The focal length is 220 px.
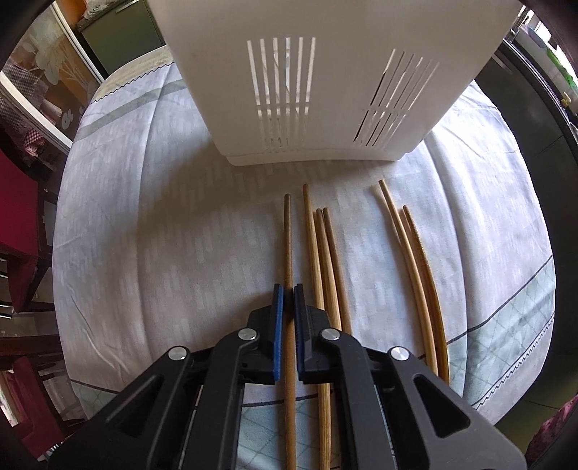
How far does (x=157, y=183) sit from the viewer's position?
5.79 inches

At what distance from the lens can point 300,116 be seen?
99 millimetres

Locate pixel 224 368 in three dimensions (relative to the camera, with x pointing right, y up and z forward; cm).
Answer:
(-2.0, -4.2, 6.1)

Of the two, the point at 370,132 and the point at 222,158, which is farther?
the point at 222,158

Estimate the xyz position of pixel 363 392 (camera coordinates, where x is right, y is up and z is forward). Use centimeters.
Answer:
(2.2, -4.5, 5.0)

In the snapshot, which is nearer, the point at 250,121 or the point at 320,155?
the point at 250,121

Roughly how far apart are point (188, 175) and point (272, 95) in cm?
9.3

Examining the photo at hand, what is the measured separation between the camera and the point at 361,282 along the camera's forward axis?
5.19 inches

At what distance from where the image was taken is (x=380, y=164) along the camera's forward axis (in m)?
0.149

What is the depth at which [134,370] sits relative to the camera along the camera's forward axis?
115mm

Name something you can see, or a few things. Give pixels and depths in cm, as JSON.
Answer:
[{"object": "white slotted plastic utensil holder", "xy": [325, 90], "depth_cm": 8.1}, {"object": "dark brown wooden chopstick", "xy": [288, 246], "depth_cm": 13.4}]

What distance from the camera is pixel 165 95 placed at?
16.9 centimetres

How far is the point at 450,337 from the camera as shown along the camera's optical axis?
0.122 m

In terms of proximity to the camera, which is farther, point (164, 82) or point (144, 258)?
point (164, 82)

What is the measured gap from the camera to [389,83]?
0.073 metres

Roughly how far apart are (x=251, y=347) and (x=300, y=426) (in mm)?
97

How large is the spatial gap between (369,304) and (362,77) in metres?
0.125

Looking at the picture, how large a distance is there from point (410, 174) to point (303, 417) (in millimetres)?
191
